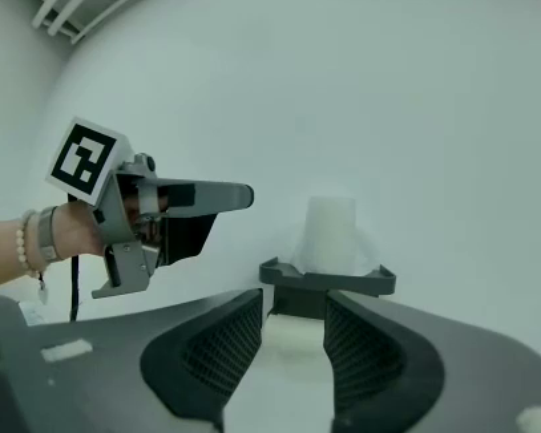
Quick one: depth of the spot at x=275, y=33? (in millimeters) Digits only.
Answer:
375
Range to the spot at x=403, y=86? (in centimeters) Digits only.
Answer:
28.0
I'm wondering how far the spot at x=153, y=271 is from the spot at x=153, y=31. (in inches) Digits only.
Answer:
38.0
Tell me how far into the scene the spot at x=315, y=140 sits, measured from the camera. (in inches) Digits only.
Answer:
12.7
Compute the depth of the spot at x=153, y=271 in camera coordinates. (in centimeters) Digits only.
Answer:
17.4
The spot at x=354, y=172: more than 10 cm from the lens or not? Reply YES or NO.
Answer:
YES
